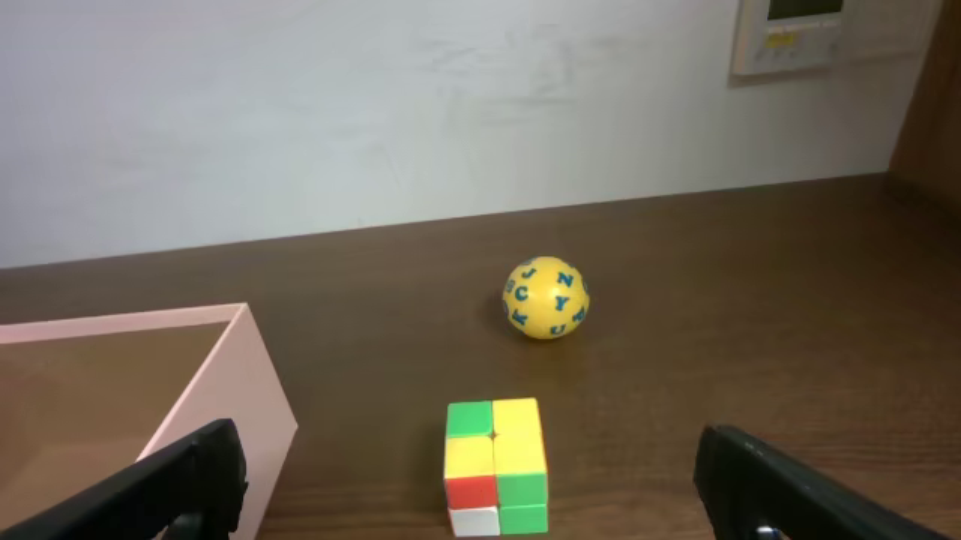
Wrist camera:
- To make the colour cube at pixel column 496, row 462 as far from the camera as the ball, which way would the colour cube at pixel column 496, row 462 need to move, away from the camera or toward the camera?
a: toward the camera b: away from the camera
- b
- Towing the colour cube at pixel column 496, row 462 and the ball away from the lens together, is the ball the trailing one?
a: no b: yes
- a
